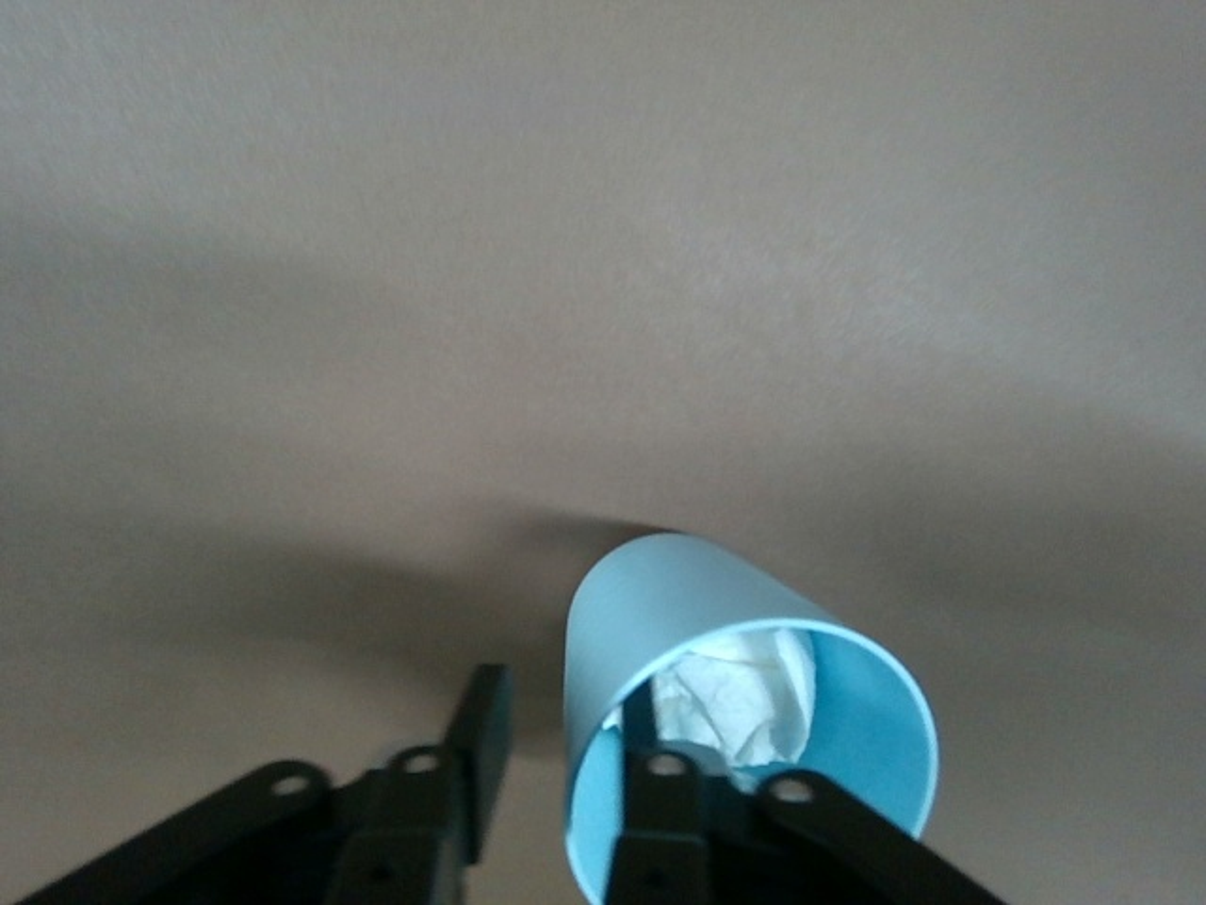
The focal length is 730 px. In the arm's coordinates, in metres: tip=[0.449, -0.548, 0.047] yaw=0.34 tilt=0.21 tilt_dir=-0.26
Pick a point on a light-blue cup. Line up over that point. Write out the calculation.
Light-blue cup: at (668, 592)
Where the gripper would land: (563, 736)
Offset right in the picture ≈ 0.024 m
Offset up in the picture ≈ 0.033 m
Picture right, in the arm's axes = (cos(yaw), sin(yaw)) = (cos(0.34), sin(0.34)) = (0.943, 0.333)
Picture up, in the arm's axes = (-sin(yaw), cos(yaw)) = (-0.333, 0.943)
Move = offset right × picture right + offset up × picture up = 0.024 × (0.943, 0.333) + 0.033 × (-0.333, 0.943) = (0.012, 0.039) m
Target = tip + move = (0.449, -0.548) + (0.012, 0.039) = (0.461, -0.509) m
Length of the move = √(0.012² + 0.039²) = 0.041 m
Already lined up (within 0.02 m)? 0.041 ≥ 0.02, so no
